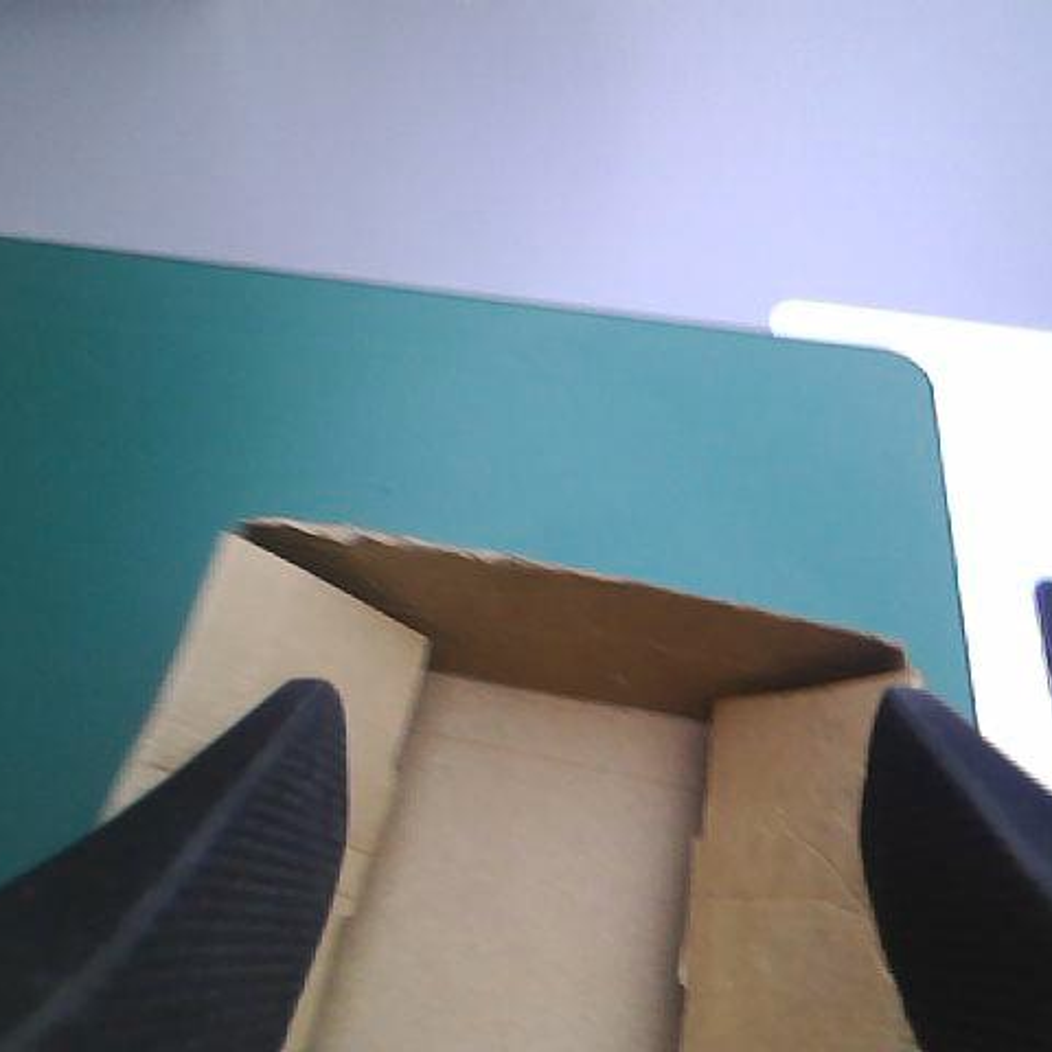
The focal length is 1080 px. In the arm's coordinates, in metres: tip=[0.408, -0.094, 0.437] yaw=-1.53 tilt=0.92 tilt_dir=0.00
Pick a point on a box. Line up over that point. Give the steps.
Box: pixel (524, 886)
Going straight down, the gripper lands at: (526, 1041)
Error right in the picture ~ -0.004 m
Error up in the picture ~ 0.054 m
Picture right, in the arm's axes = (cos(yaw), sin(yaw)) = (cos(-1.53), sin(-1.53)) = (0.041, -0.999)
Picture up, in the arm's axes = (-sin(yaw), cos(yaw)) = (0.999, 0.041)
Move = error right * picture right + error up * picture up = -0.004 * (0.041, -0.999) + 0.054 * (0.999, 0.041) = (0.054, 0.006) m
Goal = tip + move = (0.408, -0.094) + (0.054, 0.006) = (0.462, -0.088) m
Length of the move = sqrt(0.054**2 + 0.006**2) = 0.054 m
Already lined up (within 0.02 m)? 0.054 >= 0.02, so no
